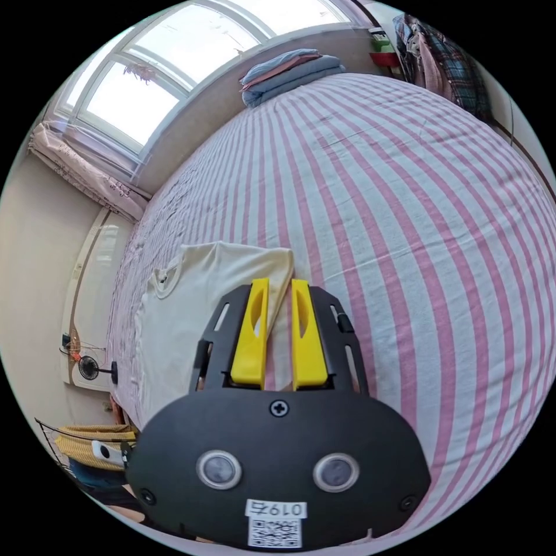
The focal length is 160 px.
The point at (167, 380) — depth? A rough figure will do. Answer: It's 30 cm away.
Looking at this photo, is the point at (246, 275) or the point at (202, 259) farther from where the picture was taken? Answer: The point at (202, 259) is further.
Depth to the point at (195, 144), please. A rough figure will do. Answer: It's roughly 114 cm from the lens.
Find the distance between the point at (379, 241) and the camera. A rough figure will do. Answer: 16 cm, roughly.
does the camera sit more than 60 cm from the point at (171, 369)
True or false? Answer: False
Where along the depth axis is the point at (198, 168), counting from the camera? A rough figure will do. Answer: Estimated at 69 cm.
